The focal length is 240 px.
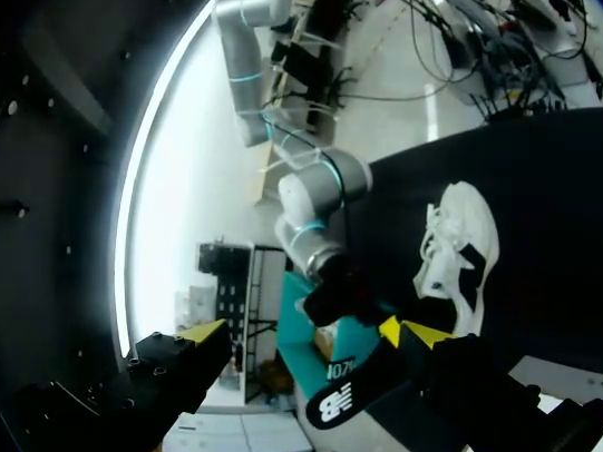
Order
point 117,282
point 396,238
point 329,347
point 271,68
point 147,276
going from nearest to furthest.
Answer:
point 396,238, point 329,347, point 117,282, point 147,276, point 271,68

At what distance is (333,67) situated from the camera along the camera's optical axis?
3154mm

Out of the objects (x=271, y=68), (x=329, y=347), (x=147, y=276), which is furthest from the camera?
(x=271, y=68)

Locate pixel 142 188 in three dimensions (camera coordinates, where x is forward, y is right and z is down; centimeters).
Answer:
(267.7, -219.7, -53.3)

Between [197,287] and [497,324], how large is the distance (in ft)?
9.87

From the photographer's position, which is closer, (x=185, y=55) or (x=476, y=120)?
(x=476, y=120)

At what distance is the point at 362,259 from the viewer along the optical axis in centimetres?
64.6

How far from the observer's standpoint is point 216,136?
9.907 ft

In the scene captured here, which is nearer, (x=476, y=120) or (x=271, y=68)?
(x=476, y=120)

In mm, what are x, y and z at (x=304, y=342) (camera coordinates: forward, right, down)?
(826, 8, 445)

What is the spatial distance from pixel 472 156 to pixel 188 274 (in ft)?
10.74

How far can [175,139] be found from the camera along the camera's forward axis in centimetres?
281.2

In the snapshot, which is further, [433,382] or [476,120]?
[476,120]

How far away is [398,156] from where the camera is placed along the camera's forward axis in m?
0.56

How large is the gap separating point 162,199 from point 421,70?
3271 mm

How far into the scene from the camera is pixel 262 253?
3.31 m

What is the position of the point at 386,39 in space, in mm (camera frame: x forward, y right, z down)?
(1875, 889, -2094)

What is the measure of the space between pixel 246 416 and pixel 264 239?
2611mm

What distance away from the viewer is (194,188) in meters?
2.94

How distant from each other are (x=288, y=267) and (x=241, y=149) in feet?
6.08

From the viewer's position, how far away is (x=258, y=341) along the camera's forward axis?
3244mm

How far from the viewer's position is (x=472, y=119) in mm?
1006

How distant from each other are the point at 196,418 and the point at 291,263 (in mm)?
2738
